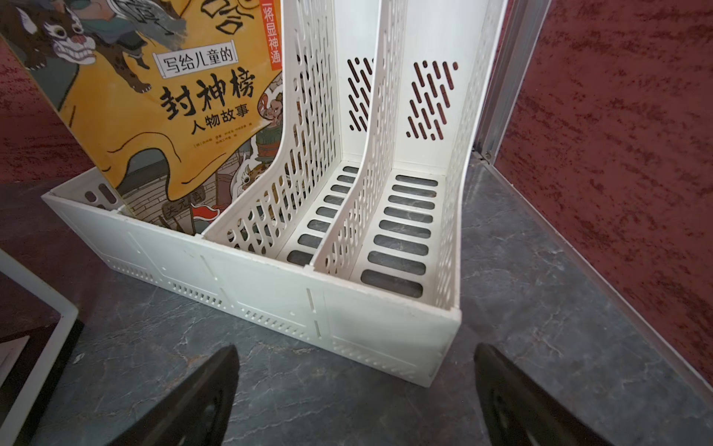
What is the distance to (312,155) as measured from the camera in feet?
0.963

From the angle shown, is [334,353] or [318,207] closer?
[334,353]

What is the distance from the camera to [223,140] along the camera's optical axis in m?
0.219

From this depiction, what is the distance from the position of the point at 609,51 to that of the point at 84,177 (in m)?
0.537

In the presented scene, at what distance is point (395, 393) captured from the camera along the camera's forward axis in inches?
6.92

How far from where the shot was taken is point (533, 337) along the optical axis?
20.0 cm

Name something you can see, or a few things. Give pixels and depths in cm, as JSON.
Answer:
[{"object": "file holder", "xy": [269, 278], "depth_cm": 15.7}]

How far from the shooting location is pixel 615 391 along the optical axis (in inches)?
6.79

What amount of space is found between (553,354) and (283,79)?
29.8cm

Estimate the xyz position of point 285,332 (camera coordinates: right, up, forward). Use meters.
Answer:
(-0.054, -0.086, 0.202)

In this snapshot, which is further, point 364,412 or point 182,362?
point 182,362

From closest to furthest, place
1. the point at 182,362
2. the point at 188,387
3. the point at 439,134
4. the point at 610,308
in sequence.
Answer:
1. the point at 188,387
2. the point at 182,362
3. the point at 610,308
4. the point at 439,134

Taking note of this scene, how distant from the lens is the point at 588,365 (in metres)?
0.184

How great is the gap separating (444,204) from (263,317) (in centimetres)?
22.5

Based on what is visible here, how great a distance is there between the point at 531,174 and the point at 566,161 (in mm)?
60

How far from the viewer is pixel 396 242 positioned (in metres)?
0.273

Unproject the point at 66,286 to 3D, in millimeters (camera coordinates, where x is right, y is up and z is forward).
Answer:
(-285, -64, 248)

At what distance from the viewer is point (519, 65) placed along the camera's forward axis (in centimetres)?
37.5
